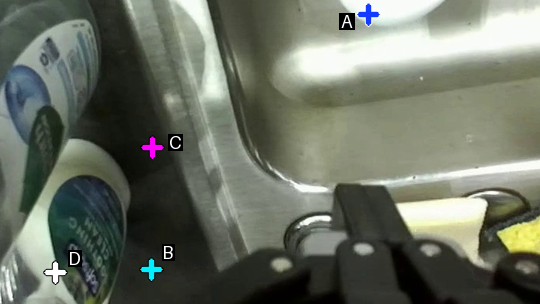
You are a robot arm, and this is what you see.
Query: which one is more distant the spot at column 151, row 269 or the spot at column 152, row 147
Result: The spot at column 151, row 269
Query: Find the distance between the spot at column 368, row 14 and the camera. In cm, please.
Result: Roughly 19.3 centimetres
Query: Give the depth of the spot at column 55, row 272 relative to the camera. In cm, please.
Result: Roughly 26.2 centimetres
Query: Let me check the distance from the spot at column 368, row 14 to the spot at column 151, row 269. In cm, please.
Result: Roughly 26.3 centimetres
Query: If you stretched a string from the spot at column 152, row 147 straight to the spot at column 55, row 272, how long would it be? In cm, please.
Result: Roughly 9.5 centimetres
